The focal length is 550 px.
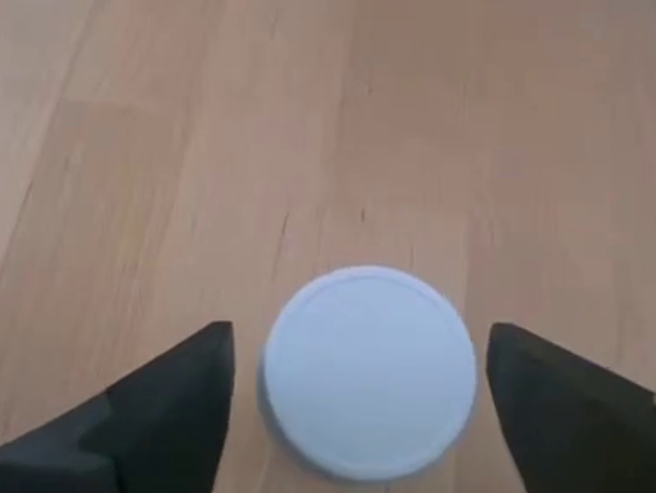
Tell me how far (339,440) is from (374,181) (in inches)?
4.29

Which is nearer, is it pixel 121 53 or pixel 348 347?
pixel 348 347

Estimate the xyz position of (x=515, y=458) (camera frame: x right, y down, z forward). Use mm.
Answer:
(32, 36, 95)

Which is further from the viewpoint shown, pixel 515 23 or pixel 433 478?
pixel 515 23

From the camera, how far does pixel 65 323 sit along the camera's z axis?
16.0cm

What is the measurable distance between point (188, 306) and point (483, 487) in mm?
99

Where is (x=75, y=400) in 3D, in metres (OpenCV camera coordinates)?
(-0.072, 0.044, 0.153)

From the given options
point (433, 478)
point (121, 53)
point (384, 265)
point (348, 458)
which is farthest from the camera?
point (121, 53)

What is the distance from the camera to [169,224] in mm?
173

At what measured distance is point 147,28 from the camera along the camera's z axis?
0.198 metres

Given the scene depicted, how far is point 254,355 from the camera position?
0.527 feet

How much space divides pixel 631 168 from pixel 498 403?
12.7 centimetres

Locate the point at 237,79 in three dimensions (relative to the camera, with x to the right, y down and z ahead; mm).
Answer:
(-31, -58, 193)

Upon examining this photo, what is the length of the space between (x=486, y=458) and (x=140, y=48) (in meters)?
0.174

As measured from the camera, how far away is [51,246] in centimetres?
16.8

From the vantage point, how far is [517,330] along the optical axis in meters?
0.100

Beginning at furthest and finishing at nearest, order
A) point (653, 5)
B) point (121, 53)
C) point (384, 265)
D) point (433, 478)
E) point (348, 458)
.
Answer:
point (653, 5) → point (121, 53) → point (384, 265) → point (433, 478) → point (348, 458)

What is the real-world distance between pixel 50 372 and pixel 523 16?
0.203 metres

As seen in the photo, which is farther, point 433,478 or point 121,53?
point 121,53

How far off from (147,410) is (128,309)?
3.99 inches

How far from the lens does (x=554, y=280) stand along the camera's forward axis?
0.574ft

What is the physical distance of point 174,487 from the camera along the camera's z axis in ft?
0.237

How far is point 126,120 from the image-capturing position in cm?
18.5
